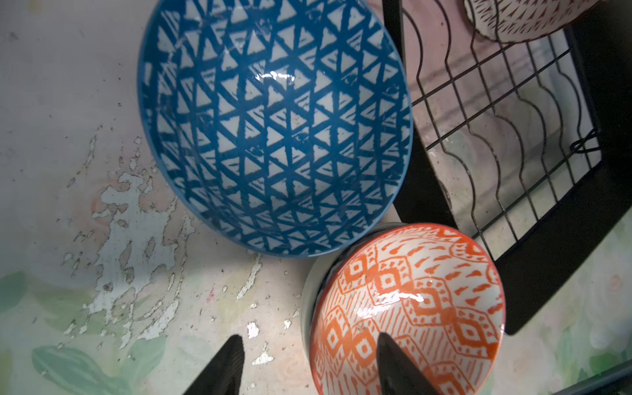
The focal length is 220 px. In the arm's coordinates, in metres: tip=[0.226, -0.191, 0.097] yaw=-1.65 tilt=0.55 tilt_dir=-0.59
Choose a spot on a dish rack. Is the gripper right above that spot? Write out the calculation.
Dish rack: at (518, 169)
Going straight down, the gripper lands at: (273, 283)
Error right in the picture ≈ 0.261 m
Error up in the picture ≈ 0.098 m
Picture right, in the arm's axes = (cos(yaw), sin(yaw)) = (cos(-1.65), sin(-1.65)) = (-0.079, -0.997)
Picture up, in the arm's axes = (-sin(yaw), cos(yaw)) = (0.997, -0.079)
Move = error right · picture right + error up · picture up = 0.261 · (-0.079, -0.997) + 0.098 · (0.997, -0.079) = (0.077, -0.268) m
Goal = tip + move = (0.226, -0.191) + (0.077, -0.268) = (0.303, -0.459) m
Distance to move = √(0.077² + (-0.268)²) = 0.279 m
Lined up (within 0.02 m)? 0.279 ≥ 0.02, so no
